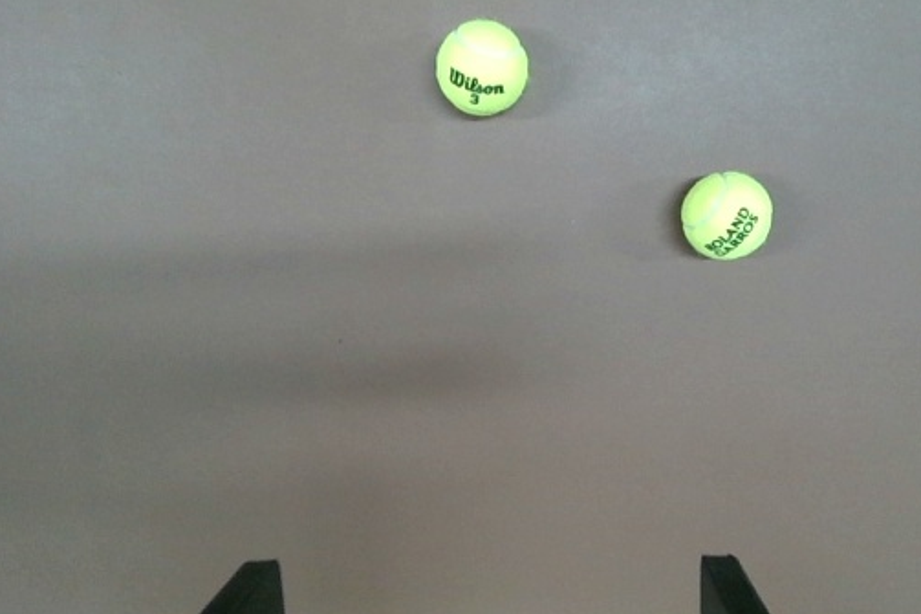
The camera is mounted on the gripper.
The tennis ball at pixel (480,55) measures 6.5 cm across.
